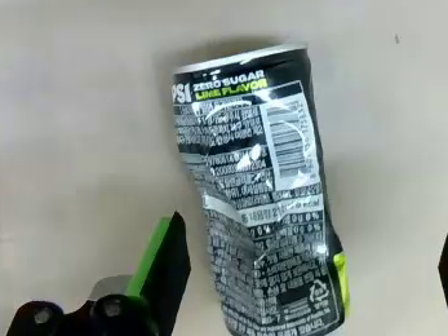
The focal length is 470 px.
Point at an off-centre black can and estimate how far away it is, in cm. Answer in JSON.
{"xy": [253, 188], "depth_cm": 15.6}
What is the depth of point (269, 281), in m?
0.157
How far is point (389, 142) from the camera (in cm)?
21.5
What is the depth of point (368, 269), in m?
0.219
